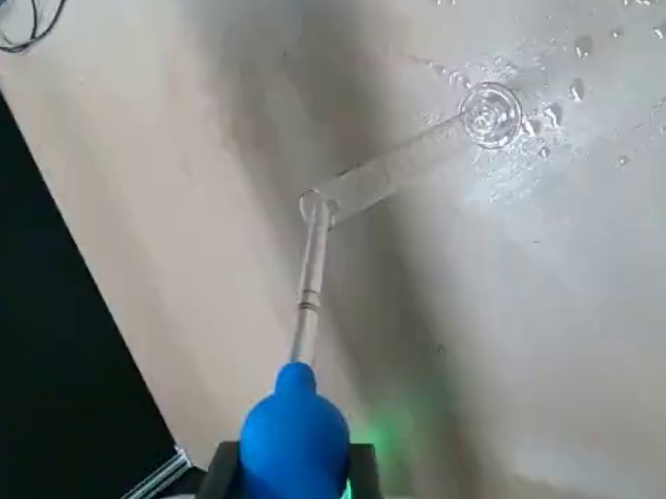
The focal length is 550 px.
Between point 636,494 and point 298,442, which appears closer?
point 298,442

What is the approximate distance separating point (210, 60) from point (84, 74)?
0.381 m

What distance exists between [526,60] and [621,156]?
0.112m

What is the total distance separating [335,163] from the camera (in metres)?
0.674

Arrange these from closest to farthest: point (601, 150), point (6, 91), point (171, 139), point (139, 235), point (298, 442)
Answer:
1. point (298, 442)
2. point (601, 150)
3. point (171, 139)
4. point (139, 235)
5. point (6, 91)

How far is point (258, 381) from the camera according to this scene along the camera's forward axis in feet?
3.452

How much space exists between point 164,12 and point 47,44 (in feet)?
1.362

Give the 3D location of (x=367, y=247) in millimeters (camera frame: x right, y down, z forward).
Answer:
(43, -2, 698)

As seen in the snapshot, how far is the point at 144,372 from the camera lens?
4.870ft

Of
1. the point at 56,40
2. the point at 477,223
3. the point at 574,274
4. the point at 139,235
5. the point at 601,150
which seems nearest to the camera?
the point at 601,150

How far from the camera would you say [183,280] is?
1.089 m

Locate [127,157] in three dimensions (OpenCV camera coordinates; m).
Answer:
(-0.380, -0.170, 1.026)

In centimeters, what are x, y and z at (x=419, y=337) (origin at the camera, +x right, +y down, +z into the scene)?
(11.1, 11.2, 70.0)

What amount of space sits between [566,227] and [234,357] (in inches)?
29.03

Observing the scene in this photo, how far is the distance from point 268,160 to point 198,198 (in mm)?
213

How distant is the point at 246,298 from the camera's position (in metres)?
0.951

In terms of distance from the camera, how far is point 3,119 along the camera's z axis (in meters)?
1.319

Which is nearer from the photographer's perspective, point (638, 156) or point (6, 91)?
point (638, 156)

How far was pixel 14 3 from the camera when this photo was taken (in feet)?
3.488

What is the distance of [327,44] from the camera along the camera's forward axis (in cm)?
60.8

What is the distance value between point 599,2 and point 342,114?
28.8 cm

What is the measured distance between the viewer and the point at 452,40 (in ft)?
1.678

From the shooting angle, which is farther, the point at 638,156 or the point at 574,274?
the point at 574,274
